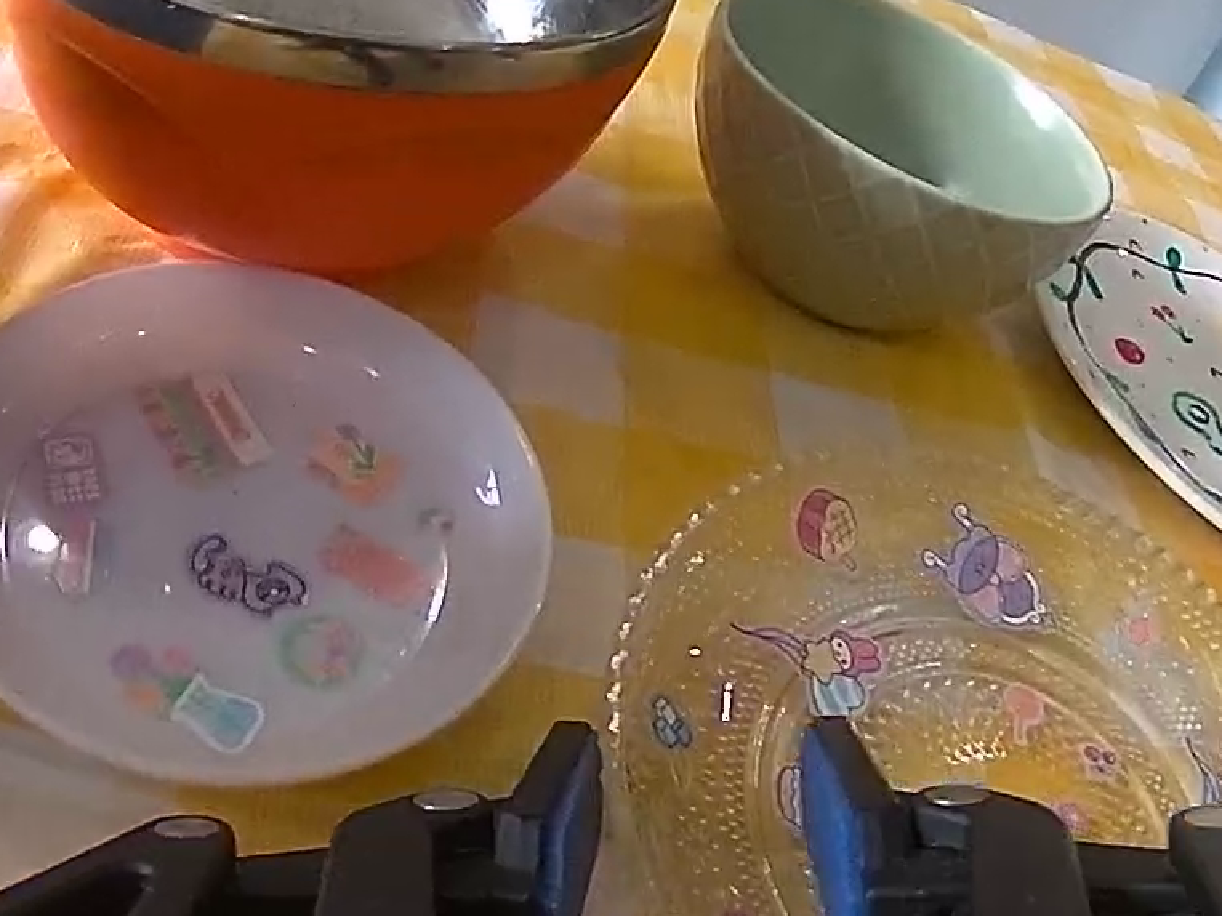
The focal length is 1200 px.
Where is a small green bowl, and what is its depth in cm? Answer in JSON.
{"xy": [896, 178], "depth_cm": 20.6}
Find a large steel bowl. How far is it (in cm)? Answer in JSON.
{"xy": [335, 85], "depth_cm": 14.9}
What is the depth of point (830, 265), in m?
0.229
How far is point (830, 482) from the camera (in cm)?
22.1
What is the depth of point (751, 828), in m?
0.165
